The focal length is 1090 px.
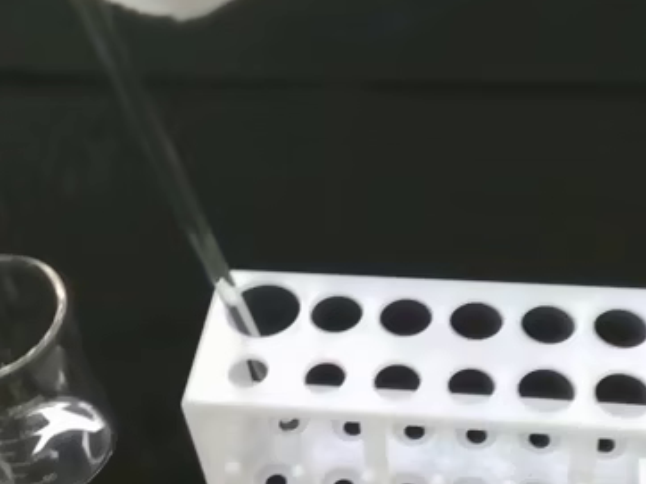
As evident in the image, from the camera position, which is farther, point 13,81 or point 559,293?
point 13,81

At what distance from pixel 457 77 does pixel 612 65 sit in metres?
0.096

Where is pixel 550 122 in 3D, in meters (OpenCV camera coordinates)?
(0.135, -0.071, 0.643)

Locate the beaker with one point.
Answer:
(4, 379)

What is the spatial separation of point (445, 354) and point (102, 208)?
27.7cm

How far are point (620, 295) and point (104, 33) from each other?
0.223 meters

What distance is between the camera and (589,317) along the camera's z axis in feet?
1.400

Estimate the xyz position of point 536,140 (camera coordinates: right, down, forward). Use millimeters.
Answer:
(124, -60, 633)

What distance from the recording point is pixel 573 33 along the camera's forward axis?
0.701 m

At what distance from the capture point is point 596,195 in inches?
23.49

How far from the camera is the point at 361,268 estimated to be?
57.6cm

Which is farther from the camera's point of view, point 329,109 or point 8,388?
point 329,109

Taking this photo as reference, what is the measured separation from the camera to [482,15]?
724 mm

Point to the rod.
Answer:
[161, 166]

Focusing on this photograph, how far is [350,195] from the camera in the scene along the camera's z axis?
2.019 ft

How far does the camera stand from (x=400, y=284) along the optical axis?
45.1 cm

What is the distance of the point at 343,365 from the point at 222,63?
1.116 ft

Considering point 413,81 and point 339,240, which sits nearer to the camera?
point 339,240

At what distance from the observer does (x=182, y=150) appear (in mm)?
657
